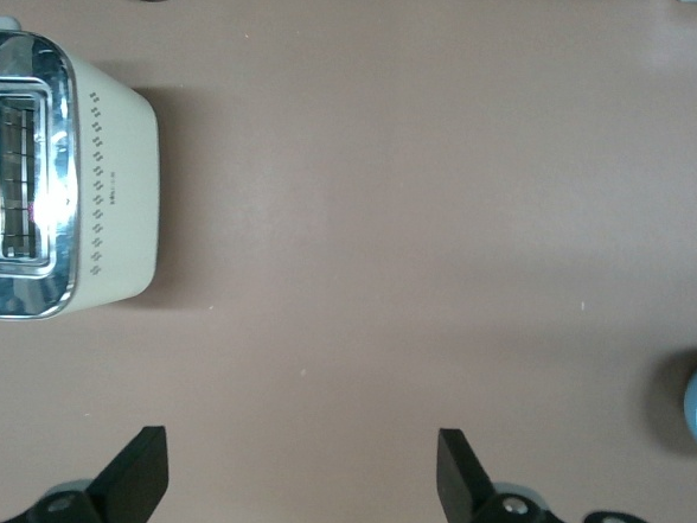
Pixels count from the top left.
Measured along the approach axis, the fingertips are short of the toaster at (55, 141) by 24.2 centimeters.
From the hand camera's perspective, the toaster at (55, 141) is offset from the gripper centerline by 16.3 centimeters up.
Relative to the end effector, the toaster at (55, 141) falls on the left.
